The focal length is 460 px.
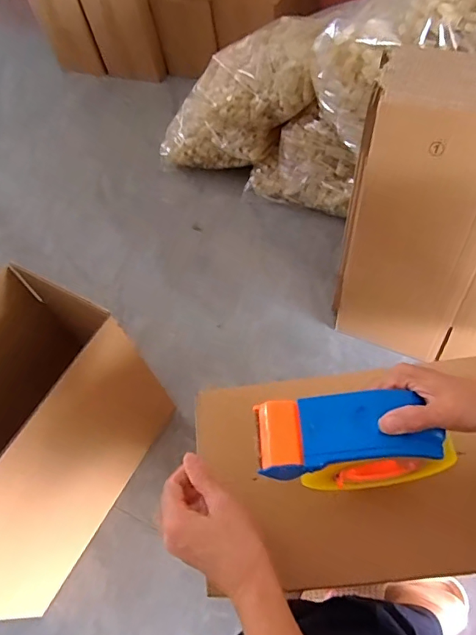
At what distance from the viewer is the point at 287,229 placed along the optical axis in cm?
110.3

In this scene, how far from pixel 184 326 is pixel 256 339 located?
6.41 inches

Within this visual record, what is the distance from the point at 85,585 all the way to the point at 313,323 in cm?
63.5

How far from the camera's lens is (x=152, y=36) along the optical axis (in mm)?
1416

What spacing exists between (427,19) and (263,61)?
1.069ft

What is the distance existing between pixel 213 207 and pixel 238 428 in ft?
2.555

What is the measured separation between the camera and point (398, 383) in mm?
396

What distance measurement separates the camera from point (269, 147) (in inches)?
42.87

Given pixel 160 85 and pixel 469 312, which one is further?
pixel 160 85

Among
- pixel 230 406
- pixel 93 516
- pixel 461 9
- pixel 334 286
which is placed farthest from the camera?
pixel 334 286

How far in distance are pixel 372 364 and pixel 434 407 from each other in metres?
0.567

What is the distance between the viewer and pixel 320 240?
108.5 centimetres

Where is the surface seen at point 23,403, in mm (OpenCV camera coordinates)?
(-380, 152, 816)

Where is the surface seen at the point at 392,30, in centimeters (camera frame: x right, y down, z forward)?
(24.6, -45.8, 73.6)

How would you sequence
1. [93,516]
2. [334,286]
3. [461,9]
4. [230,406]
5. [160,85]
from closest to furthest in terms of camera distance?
1. [230,406]
2. [461,9]
3. [93,516]
4. [334,286]
5. [160,85]

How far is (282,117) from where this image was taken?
1011 mm

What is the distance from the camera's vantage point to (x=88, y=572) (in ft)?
2.571

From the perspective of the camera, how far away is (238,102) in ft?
3.297

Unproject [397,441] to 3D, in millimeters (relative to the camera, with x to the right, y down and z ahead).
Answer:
(124, 96, 358)

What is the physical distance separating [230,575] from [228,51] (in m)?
1.035

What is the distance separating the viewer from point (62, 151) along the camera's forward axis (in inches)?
53.10

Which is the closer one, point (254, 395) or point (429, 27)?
point (254, 395)
